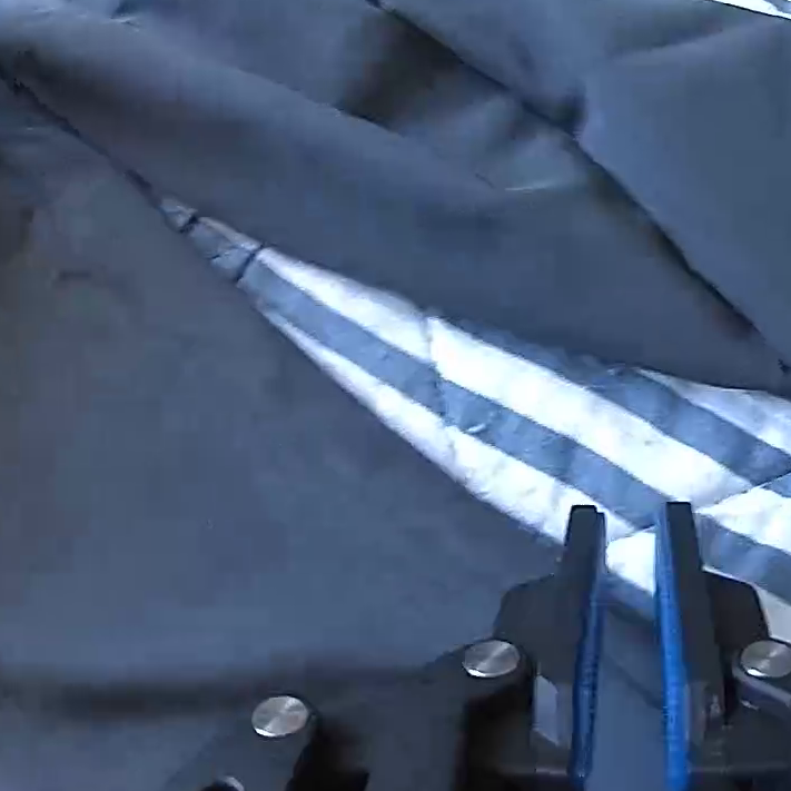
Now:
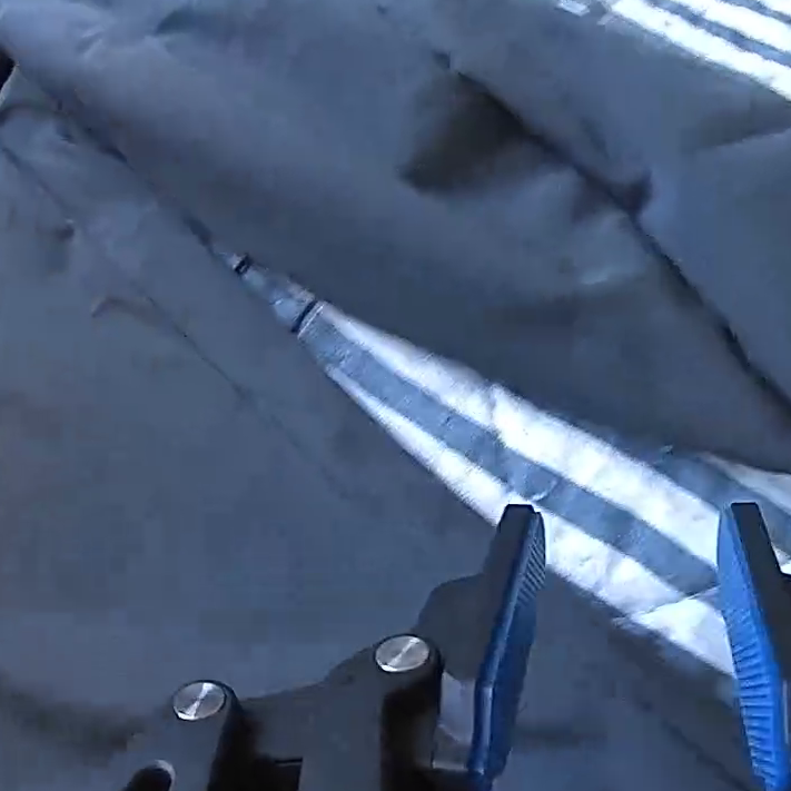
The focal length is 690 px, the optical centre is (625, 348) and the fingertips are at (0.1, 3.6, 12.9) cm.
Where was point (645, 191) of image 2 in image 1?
[580, 109]
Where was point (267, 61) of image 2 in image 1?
[212, 28]
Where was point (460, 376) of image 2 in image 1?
[395, 308]
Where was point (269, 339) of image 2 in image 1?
[214, 293]
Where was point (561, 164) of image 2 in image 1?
[495, 91]
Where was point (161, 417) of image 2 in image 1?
[115, 380]
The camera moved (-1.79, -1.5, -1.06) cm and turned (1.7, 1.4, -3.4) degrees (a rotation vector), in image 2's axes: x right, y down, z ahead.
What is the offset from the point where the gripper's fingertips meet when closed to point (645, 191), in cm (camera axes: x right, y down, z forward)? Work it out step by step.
Same point in image 1: (580, 109)
Lens distortion: small
With the camera's turn undone = (580, 109) rotated by (-1.7, -1.4, 3.4) degrees = (577, 129)
Shift in x = 577 - 645 = -68 px
Pixels from centre = 577 - 625 = -48 px
Depth = (focal length * move right - pixels from centre * move ahead) / shift = (690 * (-1.79) - (-48) * (-1.06)) / (-68) = (-1235.1 - 50.88) / (-68) = -1285.98 / (-68) = 18.9 cm
Right of the camera = (x - centre x) * depth / focal length = (645 - 625) * 18.9 / 690 = 0.5 cm
Down from the camera = (y - centre y) * depth / focal length = (191 - 348) * 18.9 / 690 = -4.3 cm
Offset = (right, down, depth) - fingertips = (0.5, -4.3, 18.9) - (0.1, 3.6, 12.9) = (0.4, -7.9, 6.0) cm
Between the fingers? no
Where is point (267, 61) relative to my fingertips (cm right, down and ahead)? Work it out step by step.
Same point in image 1: (212, 28)
Lens distortion: too large to triangulate
Estimated depth ≈ 20.1 cm
Right of the camera ≈ -12.4 cm
Down from the camera ≈ -10.0 cm
Offset = (right, down, depth) - fingertips = (-12.4, -10.0, 20.1) - (0.1, 3.6, 12.9) = (-12.5, -13.6, 7.2) cm
Between the fingers? no
